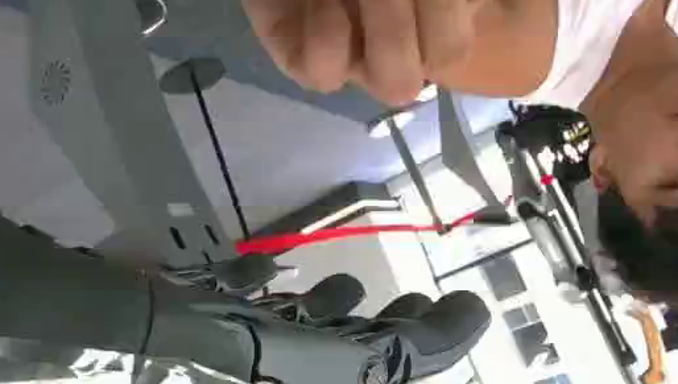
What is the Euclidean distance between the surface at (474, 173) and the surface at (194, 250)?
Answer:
Close to 239 cm.
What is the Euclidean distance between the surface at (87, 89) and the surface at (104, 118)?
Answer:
Close to 8 cm.
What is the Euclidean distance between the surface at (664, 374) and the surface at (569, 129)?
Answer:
Close to 72 cm.
